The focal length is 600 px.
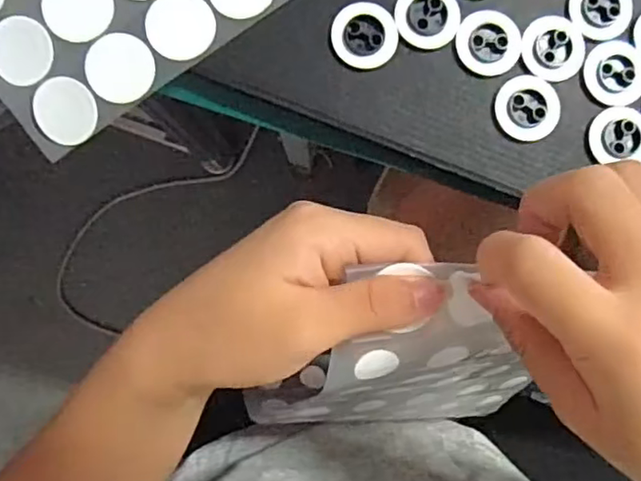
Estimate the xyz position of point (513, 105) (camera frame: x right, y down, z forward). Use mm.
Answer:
(84, -59, 256)

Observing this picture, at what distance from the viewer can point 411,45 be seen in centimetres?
25.8

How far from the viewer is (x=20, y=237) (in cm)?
104.5

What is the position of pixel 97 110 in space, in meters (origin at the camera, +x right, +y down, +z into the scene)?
(-0.095, -0.055, 0.263)

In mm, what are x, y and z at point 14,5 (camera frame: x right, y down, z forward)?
(-127, -98, 260)

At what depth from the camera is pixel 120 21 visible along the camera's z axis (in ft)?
0.845

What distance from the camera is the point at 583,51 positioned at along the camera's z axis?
0.841 ft

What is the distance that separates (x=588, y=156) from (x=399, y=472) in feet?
0.736

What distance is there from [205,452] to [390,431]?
0.388 ft

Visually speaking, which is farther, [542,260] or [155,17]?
[155,17]

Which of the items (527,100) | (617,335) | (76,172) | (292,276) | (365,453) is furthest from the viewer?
(76,172)

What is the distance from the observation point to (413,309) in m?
0.212

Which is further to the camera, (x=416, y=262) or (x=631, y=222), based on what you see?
(x=416, y=262)

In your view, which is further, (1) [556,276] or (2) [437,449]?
(2) [437,449]

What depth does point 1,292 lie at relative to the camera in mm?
1030

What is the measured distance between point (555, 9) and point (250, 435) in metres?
0.307

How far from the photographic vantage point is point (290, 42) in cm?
26.0

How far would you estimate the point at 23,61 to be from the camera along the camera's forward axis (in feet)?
0.864

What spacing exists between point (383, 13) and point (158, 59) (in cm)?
9.7

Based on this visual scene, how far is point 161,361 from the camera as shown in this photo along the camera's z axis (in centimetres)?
22.0

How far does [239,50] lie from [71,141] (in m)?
0.083

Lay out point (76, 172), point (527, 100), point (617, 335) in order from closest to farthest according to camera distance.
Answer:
point (617, 335)
point (527, 100)
point (76, 172)
